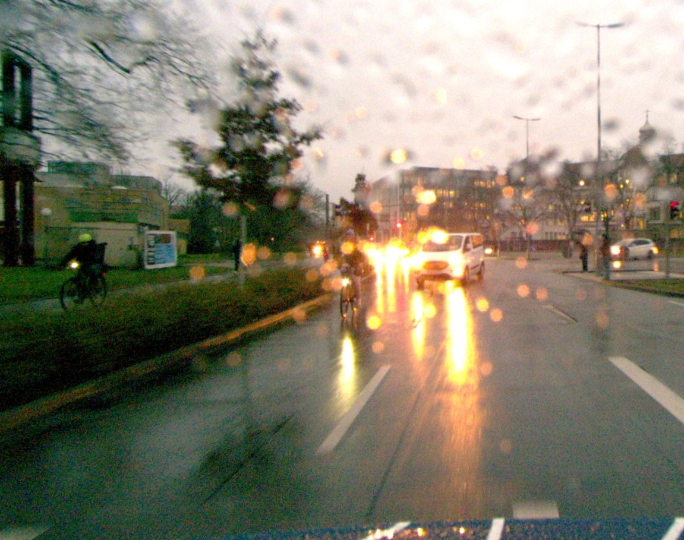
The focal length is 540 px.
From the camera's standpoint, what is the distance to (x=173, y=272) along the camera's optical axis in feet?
91.4

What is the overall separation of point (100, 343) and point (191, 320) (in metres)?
1.38

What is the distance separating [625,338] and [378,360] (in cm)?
401

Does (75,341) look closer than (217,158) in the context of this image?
Yes

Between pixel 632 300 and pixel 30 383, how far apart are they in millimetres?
11940

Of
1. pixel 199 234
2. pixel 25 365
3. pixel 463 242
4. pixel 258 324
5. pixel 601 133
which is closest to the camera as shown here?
pixel 25 365

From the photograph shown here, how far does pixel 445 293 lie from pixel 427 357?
9.90 m

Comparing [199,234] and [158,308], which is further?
[199,234]

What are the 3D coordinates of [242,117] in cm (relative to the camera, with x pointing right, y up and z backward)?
(-188, 324, -1244)

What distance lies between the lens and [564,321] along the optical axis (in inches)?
401

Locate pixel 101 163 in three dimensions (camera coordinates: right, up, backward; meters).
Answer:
(-6.61, 3.20, -18.59)

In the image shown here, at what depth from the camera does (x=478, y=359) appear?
25.1ft

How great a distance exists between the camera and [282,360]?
28.5ft

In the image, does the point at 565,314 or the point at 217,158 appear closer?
the point at 565,314

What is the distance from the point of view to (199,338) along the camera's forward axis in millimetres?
9894

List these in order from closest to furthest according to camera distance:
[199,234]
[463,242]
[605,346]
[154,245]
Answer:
1. [605,346]
2. [463,242]
3. [154,245]
4. [199,234]

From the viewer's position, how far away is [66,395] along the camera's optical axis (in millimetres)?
7145

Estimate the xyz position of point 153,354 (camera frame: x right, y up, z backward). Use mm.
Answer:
(-2432, -1174, -8767)

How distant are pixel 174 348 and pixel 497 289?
456 inches

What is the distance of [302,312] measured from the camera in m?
14.3

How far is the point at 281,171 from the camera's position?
12.8 metres

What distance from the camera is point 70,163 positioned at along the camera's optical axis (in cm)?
2297

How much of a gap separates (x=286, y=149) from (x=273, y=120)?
99cm
